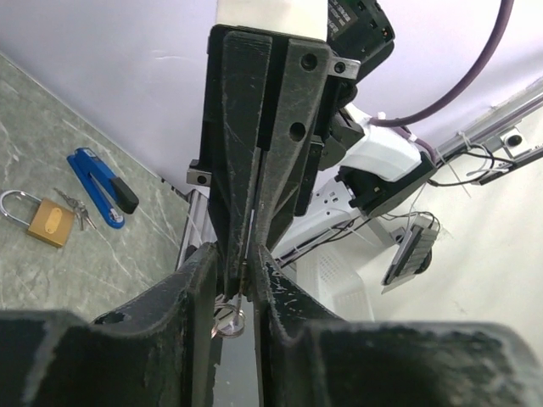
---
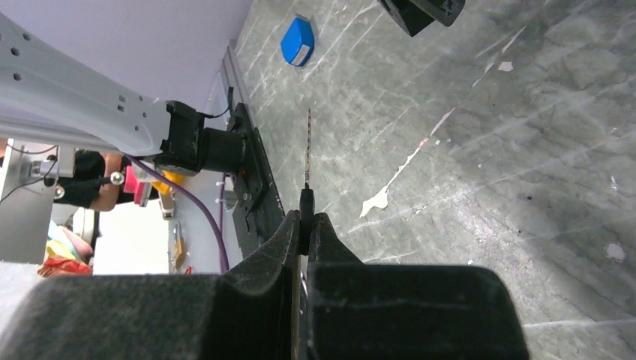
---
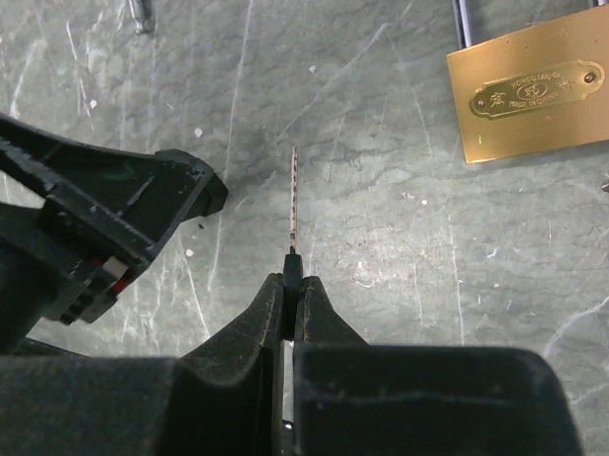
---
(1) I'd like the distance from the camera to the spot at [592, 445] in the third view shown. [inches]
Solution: 8.5 in
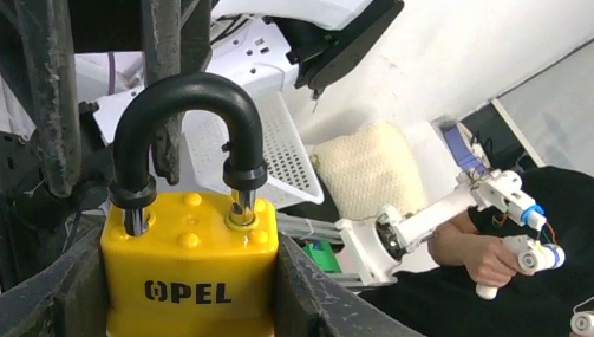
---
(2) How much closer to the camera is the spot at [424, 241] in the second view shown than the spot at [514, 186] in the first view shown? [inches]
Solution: 38.6 in
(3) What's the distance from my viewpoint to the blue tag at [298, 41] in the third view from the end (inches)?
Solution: 14.8 in
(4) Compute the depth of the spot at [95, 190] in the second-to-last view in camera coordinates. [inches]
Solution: 8.1 in
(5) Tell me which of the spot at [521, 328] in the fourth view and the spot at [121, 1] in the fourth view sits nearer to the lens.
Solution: the spot at [121, 1] in the fourth view
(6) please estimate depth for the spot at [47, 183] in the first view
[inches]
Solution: 21.8 in
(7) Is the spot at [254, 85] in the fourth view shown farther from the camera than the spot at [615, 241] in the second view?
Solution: yes
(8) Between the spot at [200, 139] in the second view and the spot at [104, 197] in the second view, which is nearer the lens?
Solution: the spot at [200, 139] in the second view
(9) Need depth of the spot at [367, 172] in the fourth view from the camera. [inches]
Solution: 68.1 in
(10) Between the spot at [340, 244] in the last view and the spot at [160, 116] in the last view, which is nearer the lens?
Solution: the spot at [160, 116] in the last view
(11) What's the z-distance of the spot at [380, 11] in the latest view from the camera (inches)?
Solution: 17.9 in
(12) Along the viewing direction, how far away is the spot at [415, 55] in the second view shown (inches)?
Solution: 9.9 in
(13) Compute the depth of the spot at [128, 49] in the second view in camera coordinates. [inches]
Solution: 24.2 in
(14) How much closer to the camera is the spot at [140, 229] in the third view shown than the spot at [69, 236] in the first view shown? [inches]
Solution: 12.8 in
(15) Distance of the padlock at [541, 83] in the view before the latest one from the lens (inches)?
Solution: 6.7 in
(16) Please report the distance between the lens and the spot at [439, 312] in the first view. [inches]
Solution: 64.2 in
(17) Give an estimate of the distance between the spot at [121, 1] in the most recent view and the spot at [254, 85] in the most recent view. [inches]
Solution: 12.6 in
